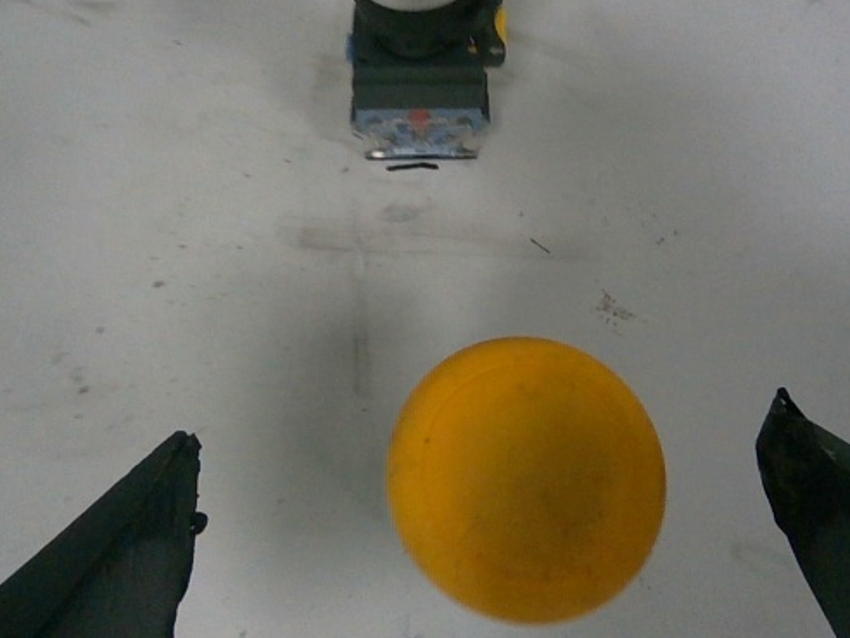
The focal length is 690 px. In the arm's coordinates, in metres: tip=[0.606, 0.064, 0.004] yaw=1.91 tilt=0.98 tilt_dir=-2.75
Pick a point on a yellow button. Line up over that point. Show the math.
Yellow button: pixel (526, 481)
Where the gripper would land: (450, 434)
Gap right in the image ≈ 0.009 m
Gap up in the image ≈ -0.008 m
Image right, in the arm's axes = (cos(yaw), sin(yaw)) = (cos(1.91), sin(1.91)) = (-0.333, 0.943)
Image up, in the arm's axes = (-sin(yaw), cos(yaw)) = (-0.943, -0.333)
Move = gap right × image right + gap up × image up = 0.009 × (-0.333, 0.943) + (-0.008) × (-0.943, -0.333) = (0.005, 0.011) m
Goal = tip + move = (0.606, 0.064) + (0.005, 0.011) = (0.611, 0.075) m
Distance to move = √(0.005² + 0.011²) = 0.012 m
Lined up already (within 0.02 m)? 0.012 < 0.02, so yes
